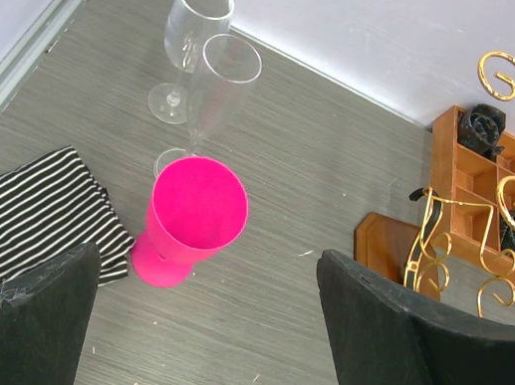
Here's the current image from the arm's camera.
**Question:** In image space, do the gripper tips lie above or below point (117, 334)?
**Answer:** Above.

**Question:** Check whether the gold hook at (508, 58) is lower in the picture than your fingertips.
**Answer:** No.

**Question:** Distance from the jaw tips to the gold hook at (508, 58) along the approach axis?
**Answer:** Roughly 242 mm.

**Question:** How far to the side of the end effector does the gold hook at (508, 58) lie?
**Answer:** Right 264 mm.

